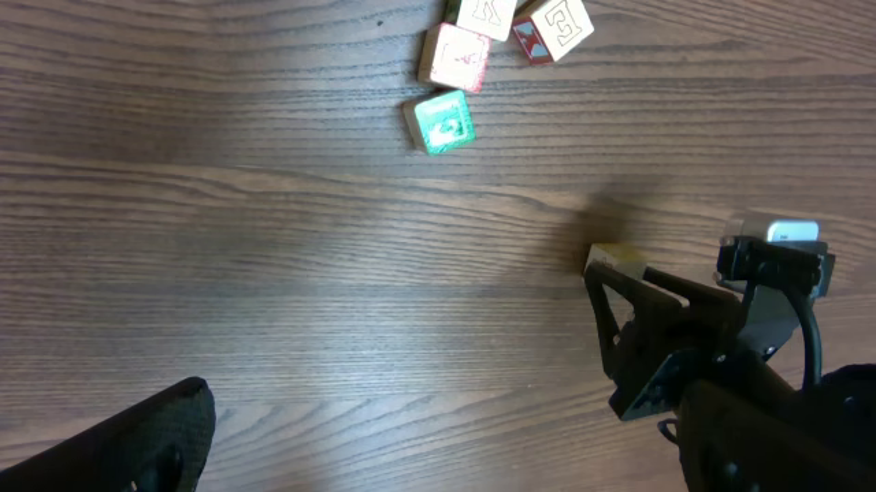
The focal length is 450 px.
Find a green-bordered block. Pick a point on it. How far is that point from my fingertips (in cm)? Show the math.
Where the fingertips would meet: at (435, 404), depth ≈ 9.5 cm
Green-bordered block: at (435, 116), depth ≈ 24.4 cm
Ahead = object depth - fingertip depth = 24.4 - 9.5 = 14.9 cm
Right of the fingertips ≈ -0.1 cm
Down from the fingertips ≈ -10.5 cm
Straight-line distance = sqrt(ahead^2 + right^2 + down^2) = sqrt(14.9^2 + (-0.1)^2 + (-10.5)^2) = 18.2 cm
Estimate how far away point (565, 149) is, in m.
0.31
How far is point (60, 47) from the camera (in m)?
0.21
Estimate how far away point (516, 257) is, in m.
0.32
